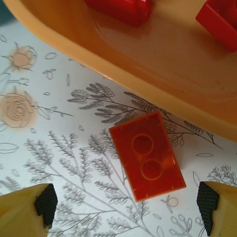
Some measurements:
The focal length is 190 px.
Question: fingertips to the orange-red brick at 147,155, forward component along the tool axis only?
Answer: 0.025 m more.

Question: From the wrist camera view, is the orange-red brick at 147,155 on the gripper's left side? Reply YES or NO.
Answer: NO

